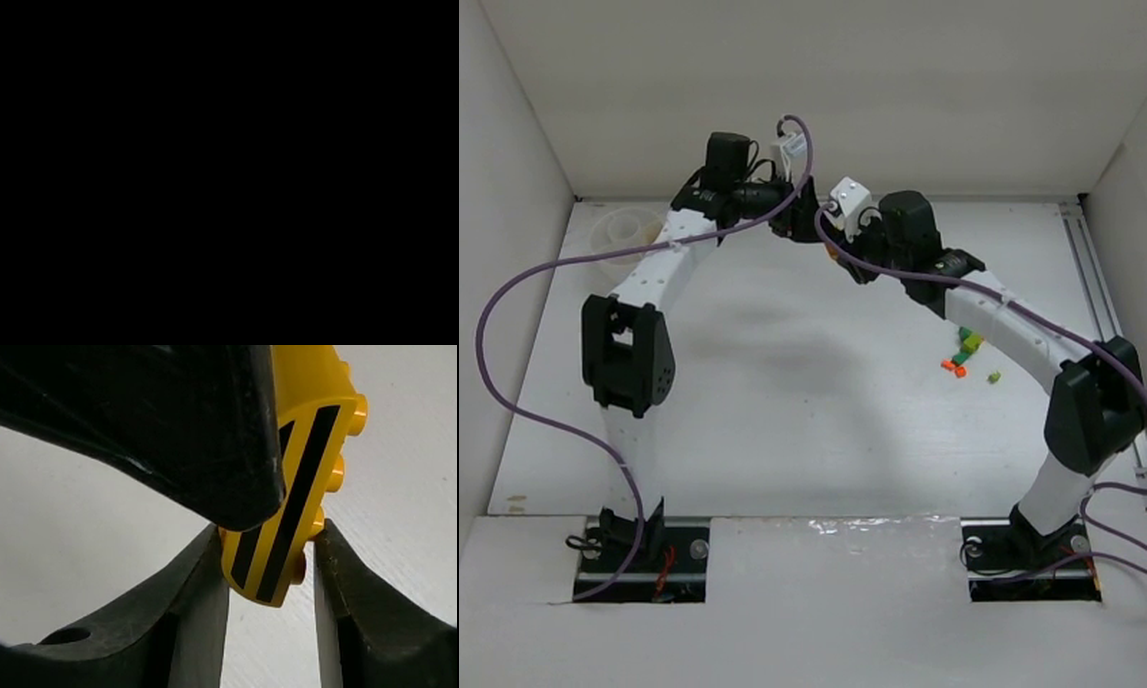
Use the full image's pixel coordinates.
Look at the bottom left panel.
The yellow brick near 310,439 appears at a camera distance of 10.9 centimetres.
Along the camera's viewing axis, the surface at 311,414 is 10.5 centimetres out.
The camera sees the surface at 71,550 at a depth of 33.4 centimetres.
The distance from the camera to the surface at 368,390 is 36.0 centimetres.
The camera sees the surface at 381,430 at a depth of 35.7 centimetres.
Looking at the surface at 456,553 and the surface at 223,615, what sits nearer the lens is the surface at 223,615.
